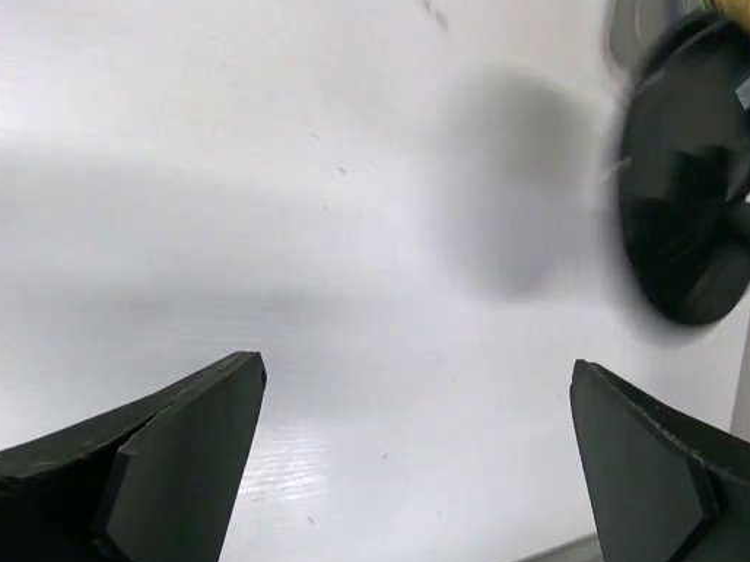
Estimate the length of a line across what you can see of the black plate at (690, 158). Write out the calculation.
Physical span ≈ 15.0 cm
Edges: (672, 321), (723, 16)
Span in pixels = sqrt((723 - 672)^2 + (321 - 16)^2) = 309 px
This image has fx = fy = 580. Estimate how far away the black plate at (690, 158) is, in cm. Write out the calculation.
Depth = focal length * physical span / span in pixels = 580 * 15.0 / 309 = 28.2 cm
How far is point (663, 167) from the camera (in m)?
0.279
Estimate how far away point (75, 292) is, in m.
0.242
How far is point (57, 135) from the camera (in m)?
0.230
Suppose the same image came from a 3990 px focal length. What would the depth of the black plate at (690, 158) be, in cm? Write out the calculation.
Depth = focal length * physical span / span in pixels = 3990 * 15.0 / 309 = 193.7 cm
